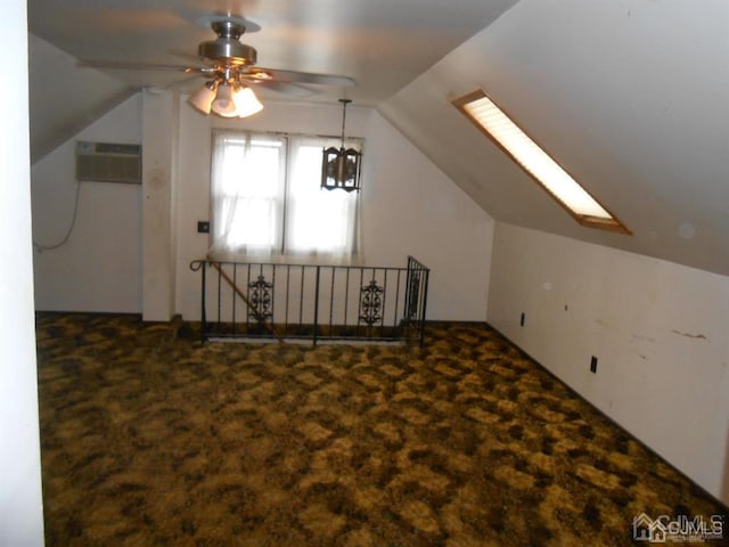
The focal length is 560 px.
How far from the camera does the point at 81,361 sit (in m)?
4.62

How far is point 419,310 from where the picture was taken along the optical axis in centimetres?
613

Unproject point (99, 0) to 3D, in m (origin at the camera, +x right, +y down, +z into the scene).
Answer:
(-1.22, -1.26, 2.59)

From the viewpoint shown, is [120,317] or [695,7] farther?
[120,317]

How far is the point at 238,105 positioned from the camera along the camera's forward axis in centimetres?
279

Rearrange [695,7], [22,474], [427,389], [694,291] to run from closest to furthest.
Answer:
1. [22,474]
2. [695,7]
3. [694,291]
4. [427,389]

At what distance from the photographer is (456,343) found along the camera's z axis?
572 cm

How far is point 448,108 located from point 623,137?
1.75 metres

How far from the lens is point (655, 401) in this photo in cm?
350

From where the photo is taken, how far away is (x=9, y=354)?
0.90 meters

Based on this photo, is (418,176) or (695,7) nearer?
(695,7)

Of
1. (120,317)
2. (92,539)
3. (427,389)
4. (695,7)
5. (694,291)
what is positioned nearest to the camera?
(695,7)

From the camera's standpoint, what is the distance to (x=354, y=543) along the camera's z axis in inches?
101

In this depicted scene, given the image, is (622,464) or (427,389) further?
(427,389)

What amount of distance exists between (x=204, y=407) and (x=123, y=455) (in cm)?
74

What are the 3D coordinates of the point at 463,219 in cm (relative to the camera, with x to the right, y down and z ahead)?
(111, -61, 635)

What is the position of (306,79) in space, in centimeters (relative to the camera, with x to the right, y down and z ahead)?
(-29, -97, 282)

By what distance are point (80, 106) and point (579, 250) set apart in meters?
4.34

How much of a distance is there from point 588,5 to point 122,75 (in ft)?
13.0

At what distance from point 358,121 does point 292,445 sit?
3703mm

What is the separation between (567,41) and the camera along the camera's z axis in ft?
6.99

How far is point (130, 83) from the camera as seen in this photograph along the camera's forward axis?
502 cm

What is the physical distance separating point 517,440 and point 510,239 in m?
2.77
